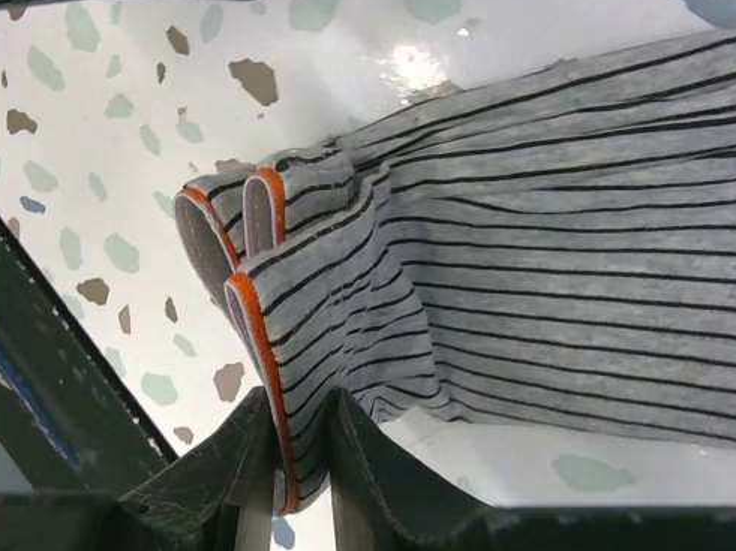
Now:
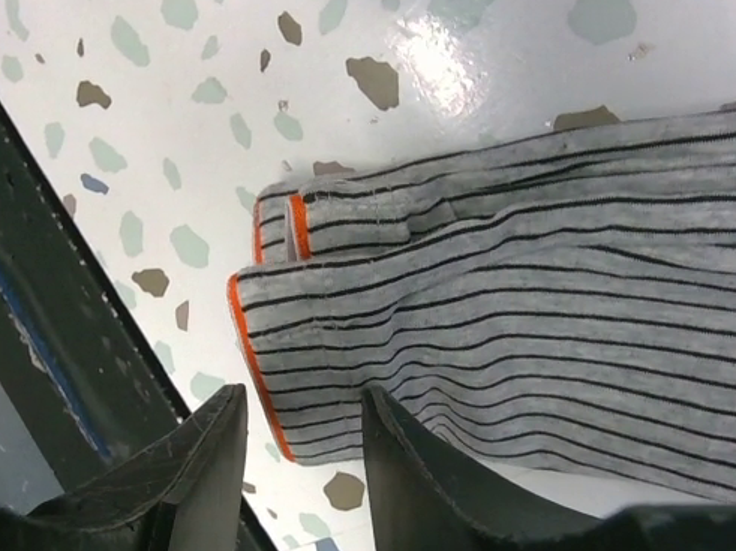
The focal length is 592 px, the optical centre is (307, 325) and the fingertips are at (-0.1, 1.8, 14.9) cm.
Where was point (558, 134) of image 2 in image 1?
[410, 109]
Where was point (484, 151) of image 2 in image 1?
[353, 134]
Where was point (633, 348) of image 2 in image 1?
[500, 294]
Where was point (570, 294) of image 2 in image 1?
[443, 245]
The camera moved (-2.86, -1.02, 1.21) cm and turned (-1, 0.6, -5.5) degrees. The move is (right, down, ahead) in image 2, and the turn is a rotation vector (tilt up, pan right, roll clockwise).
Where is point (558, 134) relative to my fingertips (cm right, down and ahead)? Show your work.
Same point in image 1: (410, 109)
Lens distortion: small
With the camera's turn undone = (410, 109) rotated by (1, -0.6, 5.5) degrees = (425, 108)
Disparity in x = 425 - 558 = -133 px
Pixels from centre = 425 - 307 = 118 px
Depth = (focal length · move right - pixels from centre · move ahead) / disparity = (592 · (-2.86) - 118 · 1.21) / (-133) = (-1693.12 - 142.78) / (-133) = -1835.9 / (-133) = 13.8 cm
Right of the camera = (x - centre x) · depth / focal length = (558 - 307) · 13.8 / 592 = 5.9 cm
Down from the camera = (y - centre y) · depth / focal length = (134 - 325) · 13.8 / 592 = -4.5 cm
Offset = (right, down, depth) - fingertips = (5.9, -4.5, 13.8) - (-0.1, 1.8, 14.9) = (6.0, -6.3, -1.1) cm
Between the fingers? no
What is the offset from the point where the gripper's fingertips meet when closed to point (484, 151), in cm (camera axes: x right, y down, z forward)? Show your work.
Same point in image 1: (353, 134)
Lens distortion: small
With the camera's turn undone = (353, 134) rotated by (1, -0.6, 5.5) degrees = (366, 128)
Disparity in x = 366 - 484 = -118 px
Pixels from centre = 366 - 307 = 59 px
Depth = (focal length · move right - pixels from centre · move ahead) / disparity = (592 · (-2.86) - 59 · 1.21) / (-118) = (-1693.12 - 71.39) / (-118) = -1764.51 / (-118) = 15.0 cm
Right of the camera = (x - centre x) · depth / focal length = (484 - 307) · 15.0 / 592 = 4.5 cm
Down from the camera = (y - centre y) · depth / focal length = (151 - 325) · 15.0 / 592 = -4.4 cm
Offset = (right, down, depth) - fingertips = (4.5, -4.4, 15.0) - (-0.1, 1.8, 14.9) = (4.6, -6.2, 0.1) cm
Between the fingers? no
